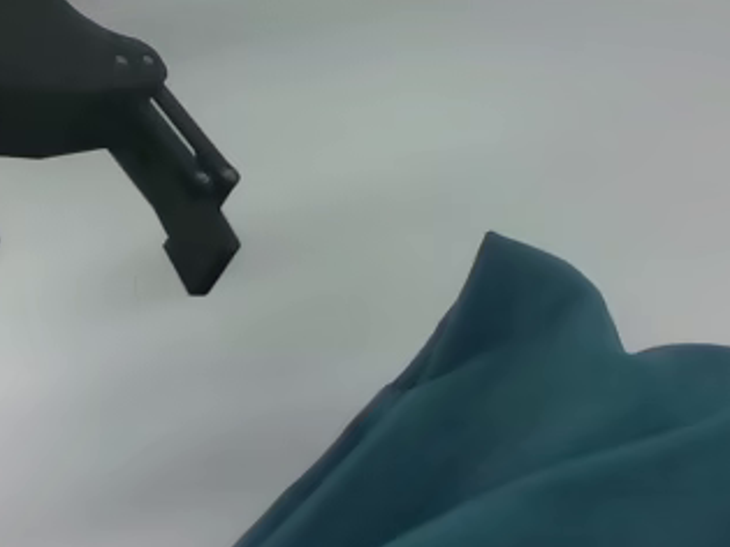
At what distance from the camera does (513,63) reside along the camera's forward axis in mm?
680

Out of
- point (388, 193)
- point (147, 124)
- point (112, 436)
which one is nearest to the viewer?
point (147, 124)

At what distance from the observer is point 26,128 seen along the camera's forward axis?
1.185 ft

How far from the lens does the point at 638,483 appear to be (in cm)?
39.3

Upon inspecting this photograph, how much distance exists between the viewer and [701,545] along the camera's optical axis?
0.386 m

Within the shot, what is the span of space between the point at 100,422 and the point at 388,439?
0.412 ft

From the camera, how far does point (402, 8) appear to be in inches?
29.17

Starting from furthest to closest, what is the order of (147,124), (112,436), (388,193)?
(388,193)
(112,436)
(147,124)

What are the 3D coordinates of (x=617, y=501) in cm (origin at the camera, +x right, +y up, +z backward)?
(6.8, -6.2, -38.9)

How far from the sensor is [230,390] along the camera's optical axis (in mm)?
508

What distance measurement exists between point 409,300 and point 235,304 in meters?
0.069

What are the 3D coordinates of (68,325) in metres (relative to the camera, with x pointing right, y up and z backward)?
(-0.117, -0.021, -0.549)

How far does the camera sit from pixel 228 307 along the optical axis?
1.800 feet

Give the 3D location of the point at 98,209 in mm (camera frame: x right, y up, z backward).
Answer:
(-118, 28, -616)

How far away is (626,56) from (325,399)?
0.877 ft

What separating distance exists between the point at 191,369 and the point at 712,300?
0.629ft

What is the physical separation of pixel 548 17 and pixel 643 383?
33.7 centimetres

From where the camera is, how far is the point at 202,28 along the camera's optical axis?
2.457ft

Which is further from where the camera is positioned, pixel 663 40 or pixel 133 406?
pixel 663 40

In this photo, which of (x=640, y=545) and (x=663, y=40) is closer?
(x=640, y=545)

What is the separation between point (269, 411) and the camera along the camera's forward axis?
497mm

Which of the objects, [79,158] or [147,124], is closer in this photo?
[147,124]

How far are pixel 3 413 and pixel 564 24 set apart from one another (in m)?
0.352
